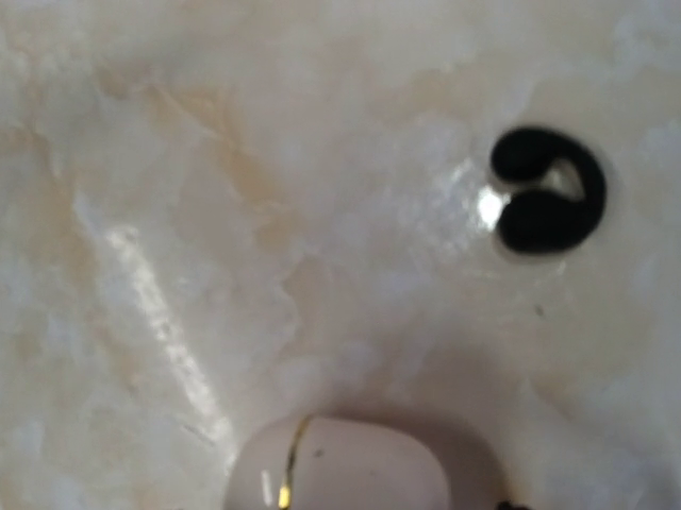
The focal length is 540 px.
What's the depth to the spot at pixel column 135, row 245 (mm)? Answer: About 130 mm
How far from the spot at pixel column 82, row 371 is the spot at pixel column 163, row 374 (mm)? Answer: About 24 mm
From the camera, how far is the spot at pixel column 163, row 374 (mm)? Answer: About 125 mm
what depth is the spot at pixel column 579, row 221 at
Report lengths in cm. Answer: About 9.9 cm
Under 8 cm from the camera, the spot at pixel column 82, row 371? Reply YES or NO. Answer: NO
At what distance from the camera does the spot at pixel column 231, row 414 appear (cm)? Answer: About 12.0 cm
